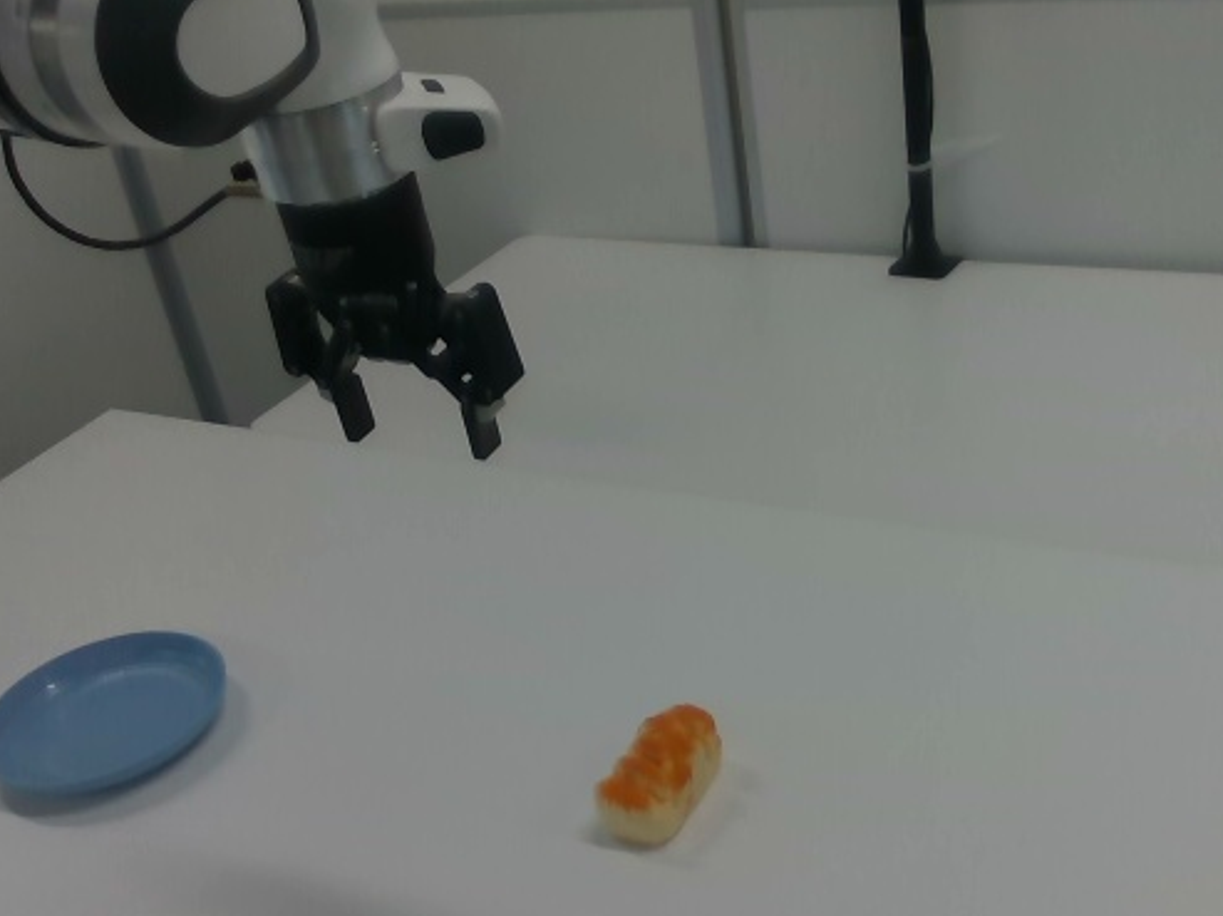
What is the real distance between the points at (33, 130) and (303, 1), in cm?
14.3
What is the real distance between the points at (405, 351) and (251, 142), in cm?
13.6
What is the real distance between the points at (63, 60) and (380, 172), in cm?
16.3
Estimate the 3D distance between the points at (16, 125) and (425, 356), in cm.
22.8
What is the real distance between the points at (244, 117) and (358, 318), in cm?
16.7
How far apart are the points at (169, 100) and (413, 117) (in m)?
0.14
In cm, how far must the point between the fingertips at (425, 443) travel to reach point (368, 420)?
4.5
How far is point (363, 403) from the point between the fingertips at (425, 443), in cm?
4.9
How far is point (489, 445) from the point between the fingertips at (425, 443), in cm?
5.4
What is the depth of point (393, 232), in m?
0.79
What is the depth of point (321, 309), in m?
0.85
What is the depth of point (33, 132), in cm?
71.3
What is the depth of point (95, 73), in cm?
64.1
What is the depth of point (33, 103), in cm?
67.8
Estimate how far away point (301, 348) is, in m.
0.88
